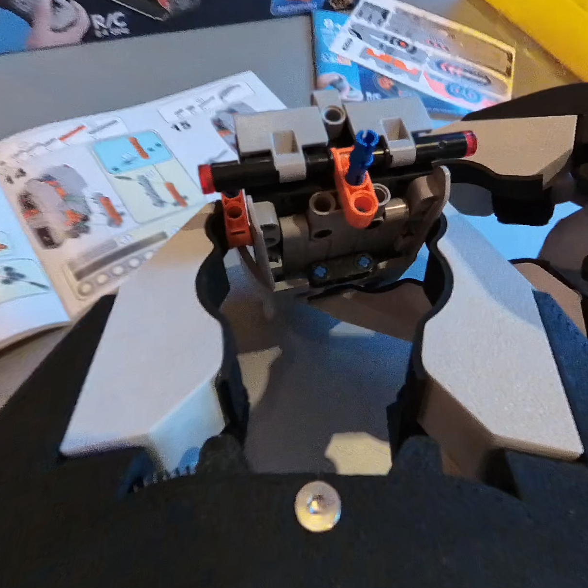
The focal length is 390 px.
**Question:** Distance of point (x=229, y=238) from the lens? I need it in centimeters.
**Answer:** 12 centimeters.

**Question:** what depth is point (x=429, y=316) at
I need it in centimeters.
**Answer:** 8 centimeters.

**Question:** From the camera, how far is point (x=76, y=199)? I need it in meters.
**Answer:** 0.22 meters.

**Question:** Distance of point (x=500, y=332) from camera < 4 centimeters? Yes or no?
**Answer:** No.

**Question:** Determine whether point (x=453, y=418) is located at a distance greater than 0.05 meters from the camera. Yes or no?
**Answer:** Yes.

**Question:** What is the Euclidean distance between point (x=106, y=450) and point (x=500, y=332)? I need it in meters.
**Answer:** 0.07 meters.

